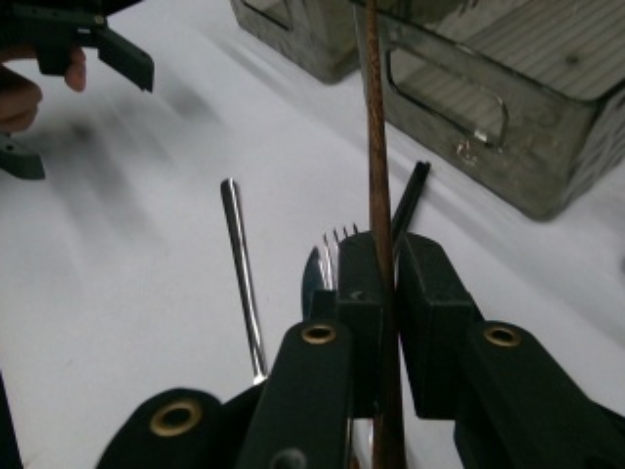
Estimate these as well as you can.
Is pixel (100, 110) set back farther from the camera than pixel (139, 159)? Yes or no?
yes
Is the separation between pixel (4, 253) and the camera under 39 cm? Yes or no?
yes
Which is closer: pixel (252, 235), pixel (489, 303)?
Pixel (489, 303) sits closer.
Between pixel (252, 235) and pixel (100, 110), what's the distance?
Best guess: 21.1 cm.
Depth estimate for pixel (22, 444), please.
Approximately 20.6 cm.
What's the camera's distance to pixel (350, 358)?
I'd say 6.3 cm.
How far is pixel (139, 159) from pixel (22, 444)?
Looks like 18.9 cm.
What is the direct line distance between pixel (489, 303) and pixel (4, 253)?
About 29.7 cm.
